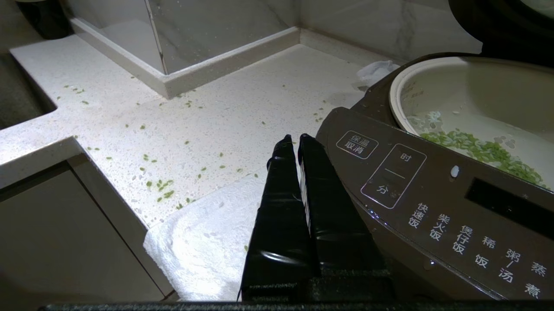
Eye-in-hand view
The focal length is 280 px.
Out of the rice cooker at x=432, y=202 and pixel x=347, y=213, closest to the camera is pixel x=347, y=213.
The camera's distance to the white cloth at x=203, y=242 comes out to 33.3 centimetres.
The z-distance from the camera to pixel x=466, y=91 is 35.6 centimetres.
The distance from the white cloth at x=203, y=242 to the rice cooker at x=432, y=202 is 26.1 centimetres.
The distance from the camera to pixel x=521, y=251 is 14.0 centimetres.
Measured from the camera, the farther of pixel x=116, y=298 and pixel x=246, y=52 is pixel x=116, y=298.
